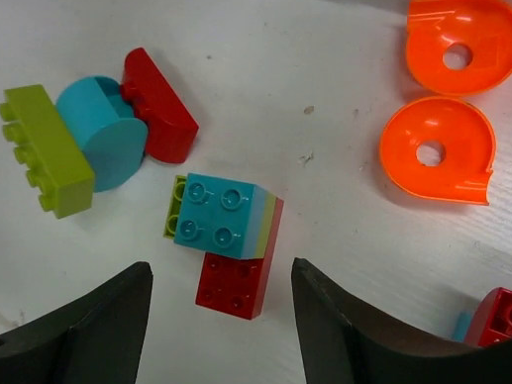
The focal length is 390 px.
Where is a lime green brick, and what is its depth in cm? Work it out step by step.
Pixel: (59, 170)
Endpoints: (13, 88), (79, 211)
Apparent size = sqrt((79 - 13)**2 + (211 - 88)**2) = 140 px
Real size ~ 7.0 cm
Depth = focal length * real size / apparent size = 390 * 7.0 / 140 = 19.5 cm
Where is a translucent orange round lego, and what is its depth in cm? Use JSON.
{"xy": [480, 23], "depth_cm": 17.4}
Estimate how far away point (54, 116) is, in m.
0.20
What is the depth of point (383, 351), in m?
0.06
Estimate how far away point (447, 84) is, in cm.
17.7
